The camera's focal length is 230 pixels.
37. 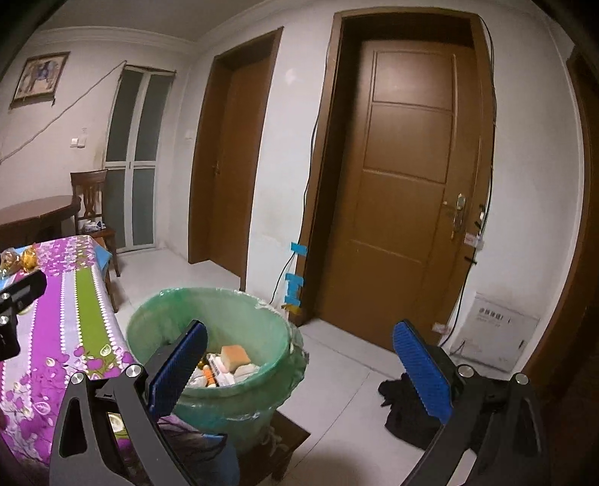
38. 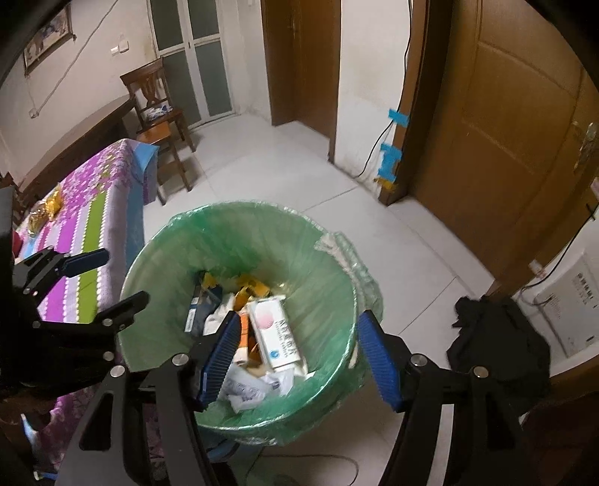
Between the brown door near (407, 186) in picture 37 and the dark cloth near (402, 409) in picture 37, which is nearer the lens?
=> The dark cloth, it seems.
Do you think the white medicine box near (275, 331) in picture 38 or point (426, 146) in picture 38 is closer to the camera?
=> Closer: the white medicine box near (275, 331) in picture 38
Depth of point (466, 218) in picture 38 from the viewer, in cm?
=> Maybe 102 cm.
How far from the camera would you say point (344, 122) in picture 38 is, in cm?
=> Close to 122 cm.
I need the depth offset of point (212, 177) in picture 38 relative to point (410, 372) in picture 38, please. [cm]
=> Roughly 145 cm farther from the camera.
